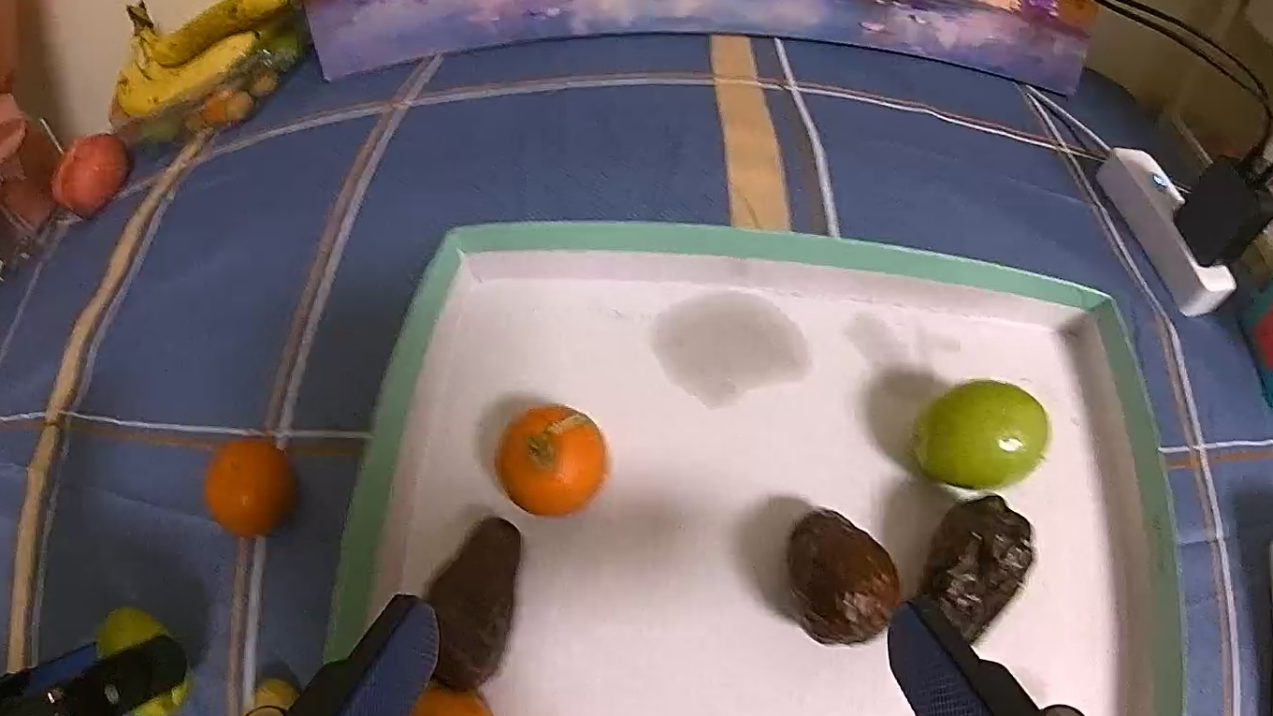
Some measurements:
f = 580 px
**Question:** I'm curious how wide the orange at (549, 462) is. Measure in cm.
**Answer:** Approximately 3.3 centimetres.

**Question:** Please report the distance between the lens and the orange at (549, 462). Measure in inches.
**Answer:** Approximately 6.5 inches.

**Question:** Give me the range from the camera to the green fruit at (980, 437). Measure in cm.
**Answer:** Approximately 16.3 centimetres.

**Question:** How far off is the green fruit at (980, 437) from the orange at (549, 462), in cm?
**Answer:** Approximately 13.4 centimetres.

